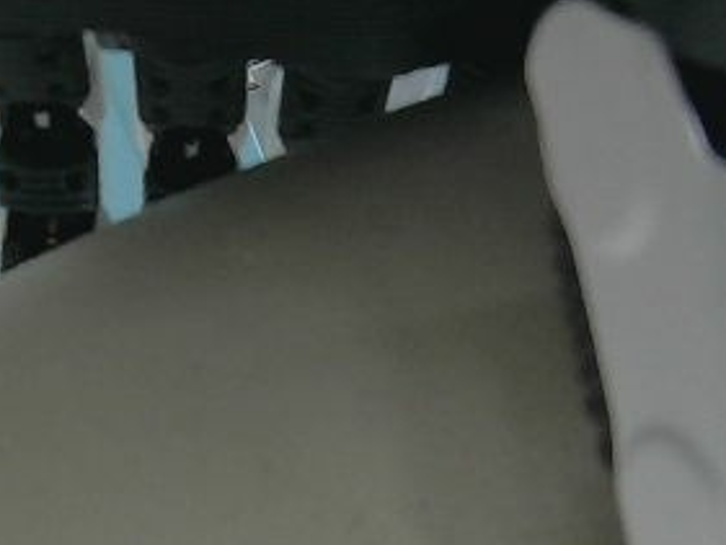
The distance between the lens and the spot at <567, 58> is 8.1 cm.
In camera coordinates, the spot at <210, 238> has a depth of 10.8 cm.
From the lens, the spot at <461, 218> is about 10.2 cm away.
The distance from the spot at <399, 16> to the spot at <275, 324> is 2.7 cm.
The spot at <543, 471> lies at roughly 9.9 cm from the camera.
Along the camera's viewing axis, the spot at <528, 130> is 10.4 cm out.
